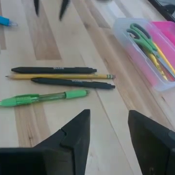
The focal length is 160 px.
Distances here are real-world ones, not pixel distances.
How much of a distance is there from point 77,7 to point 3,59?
0.274m

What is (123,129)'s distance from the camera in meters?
0.250

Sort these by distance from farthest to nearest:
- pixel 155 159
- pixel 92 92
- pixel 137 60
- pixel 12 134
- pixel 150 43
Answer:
pixel 150 43 > pixel 137 60 > pixel 92 92 > pixel 12 134 > pixel 155 159

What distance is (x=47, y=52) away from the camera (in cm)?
29.8

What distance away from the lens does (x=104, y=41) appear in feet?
1.255

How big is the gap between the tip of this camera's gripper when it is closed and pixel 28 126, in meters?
0.140

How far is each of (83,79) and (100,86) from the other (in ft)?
0.107

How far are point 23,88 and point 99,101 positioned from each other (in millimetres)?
121

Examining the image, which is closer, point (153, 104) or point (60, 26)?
point (153, 104)

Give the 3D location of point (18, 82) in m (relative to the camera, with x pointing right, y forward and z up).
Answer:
(-0.104, 0.242, 0.007)

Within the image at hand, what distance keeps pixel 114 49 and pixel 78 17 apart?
0.130 m

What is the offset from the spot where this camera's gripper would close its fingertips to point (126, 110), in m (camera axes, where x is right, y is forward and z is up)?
(0.054, 0.168, -0.020)

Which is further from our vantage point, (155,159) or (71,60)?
(71,60)

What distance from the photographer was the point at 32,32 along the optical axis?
31.8 centimetres

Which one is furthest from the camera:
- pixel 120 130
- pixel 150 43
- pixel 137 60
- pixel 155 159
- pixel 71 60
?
pixel 150 43

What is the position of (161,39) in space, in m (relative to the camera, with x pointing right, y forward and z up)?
(0.202, 0.422, 0.132)

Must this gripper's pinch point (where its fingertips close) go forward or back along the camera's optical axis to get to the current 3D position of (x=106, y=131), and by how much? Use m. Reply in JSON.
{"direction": "forward", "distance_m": 0.131}

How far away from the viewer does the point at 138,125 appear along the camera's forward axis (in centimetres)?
8.6

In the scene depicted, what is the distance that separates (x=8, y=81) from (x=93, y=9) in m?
0.344

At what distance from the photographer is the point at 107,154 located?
8.55 inches

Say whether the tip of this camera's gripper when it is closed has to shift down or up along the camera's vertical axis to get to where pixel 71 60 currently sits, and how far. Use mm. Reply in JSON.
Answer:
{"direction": "up", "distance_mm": 70}

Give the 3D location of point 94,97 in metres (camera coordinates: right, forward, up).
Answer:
(0.012, 0.271, -0.017)

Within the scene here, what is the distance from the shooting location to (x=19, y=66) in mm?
253

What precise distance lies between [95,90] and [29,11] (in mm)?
236

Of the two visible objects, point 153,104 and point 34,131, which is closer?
point 34,131

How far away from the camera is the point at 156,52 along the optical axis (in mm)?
393

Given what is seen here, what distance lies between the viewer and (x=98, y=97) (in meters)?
0.273
